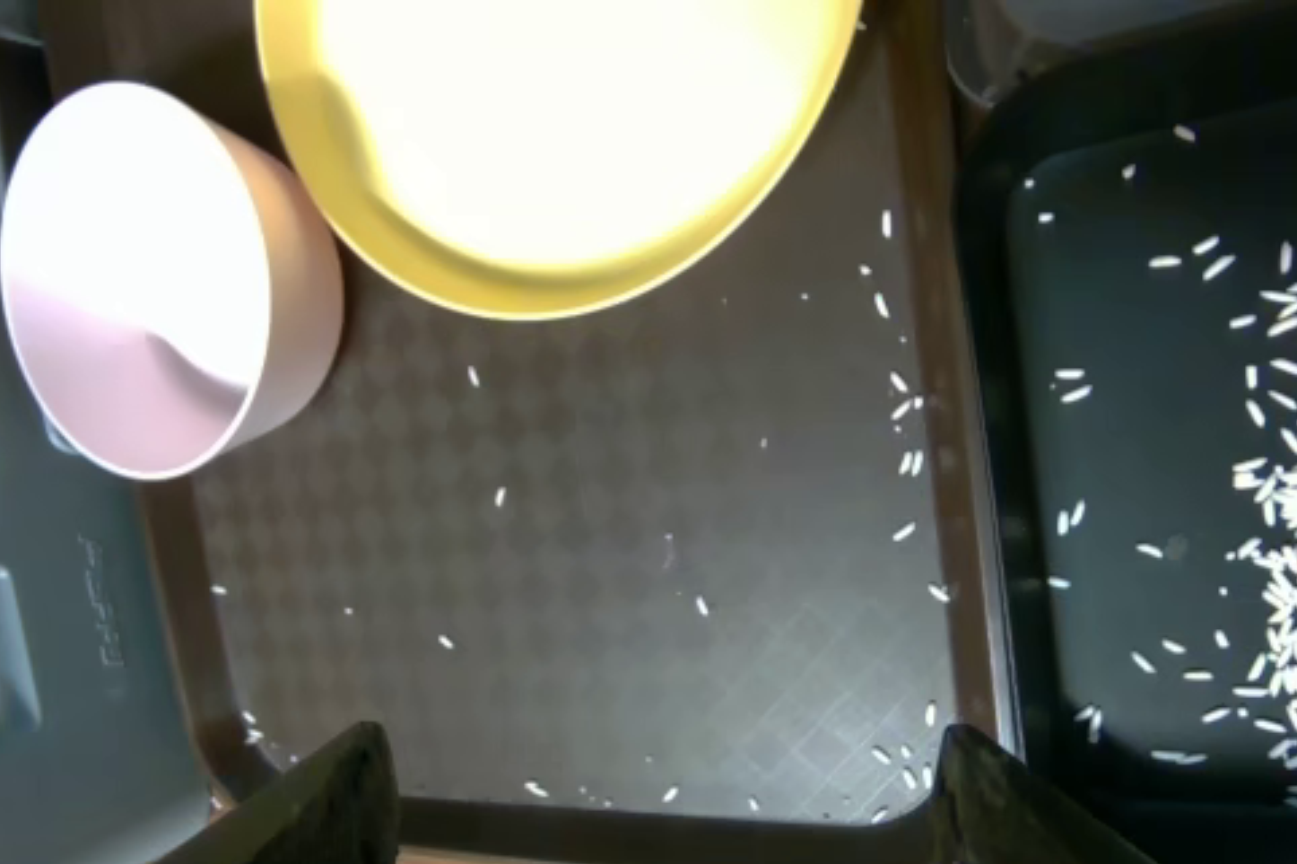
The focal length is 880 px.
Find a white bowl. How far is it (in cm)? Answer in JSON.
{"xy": [168, 257], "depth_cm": 31.6}
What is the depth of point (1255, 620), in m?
0.206
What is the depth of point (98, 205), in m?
0.295
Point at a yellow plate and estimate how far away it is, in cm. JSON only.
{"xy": [539, 144], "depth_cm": 25.5}
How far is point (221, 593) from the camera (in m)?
0.335
